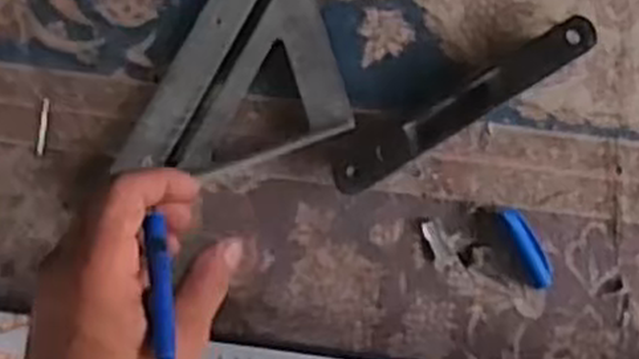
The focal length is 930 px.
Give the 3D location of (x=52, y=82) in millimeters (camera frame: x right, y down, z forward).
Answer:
(-177, -66, 658)

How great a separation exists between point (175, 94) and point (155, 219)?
148mm

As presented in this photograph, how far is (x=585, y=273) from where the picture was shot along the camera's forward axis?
581mm

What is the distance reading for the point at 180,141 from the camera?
631mm

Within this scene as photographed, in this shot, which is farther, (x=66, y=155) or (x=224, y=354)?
(x=66, y=155)

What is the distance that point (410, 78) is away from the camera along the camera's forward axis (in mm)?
621

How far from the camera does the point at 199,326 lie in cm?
48.0

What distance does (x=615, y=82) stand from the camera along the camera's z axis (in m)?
0.595

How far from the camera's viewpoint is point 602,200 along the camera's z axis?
1.925 ft

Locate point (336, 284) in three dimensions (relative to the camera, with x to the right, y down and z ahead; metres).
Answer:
(0.012, 0.067, 0.610)

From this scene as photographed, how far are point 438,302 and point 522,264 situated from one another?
60 mm

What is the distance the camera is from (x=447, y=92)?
615mm

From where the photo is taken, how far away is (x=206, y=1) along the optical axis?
2.120 feet

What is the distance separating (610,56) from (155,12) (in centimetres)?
31.0

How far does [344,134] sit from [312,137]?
21 mm

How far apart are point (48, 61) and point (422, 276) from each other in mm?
292

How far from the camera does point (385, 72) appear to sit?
0.624 metres

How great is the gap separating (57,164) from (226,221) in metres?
0.119

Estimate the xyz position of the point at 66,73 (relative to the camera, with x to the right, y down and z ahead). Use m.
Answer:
(-0.168, -0.073, 0.658)
